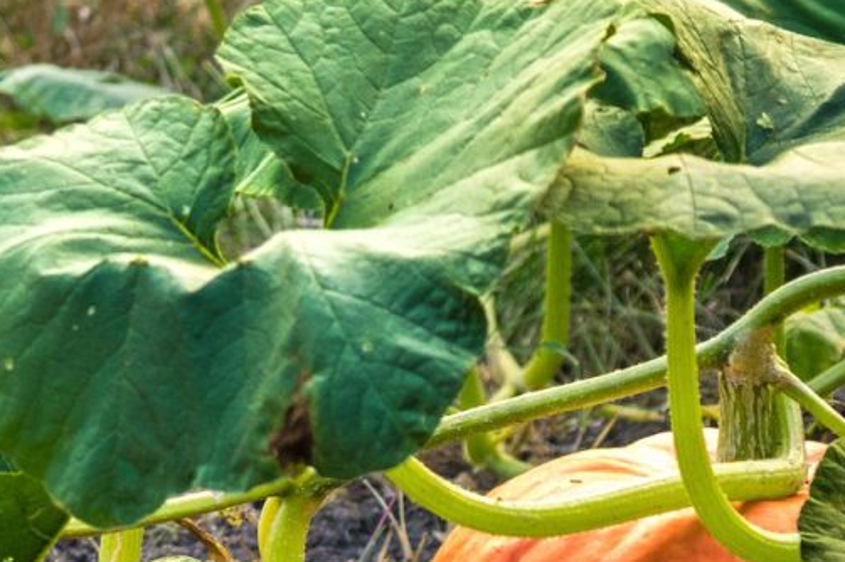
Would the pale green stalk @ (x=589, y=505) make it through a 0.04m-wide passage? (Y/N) Y
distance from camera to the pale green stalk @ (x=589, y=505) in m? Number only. 1.71
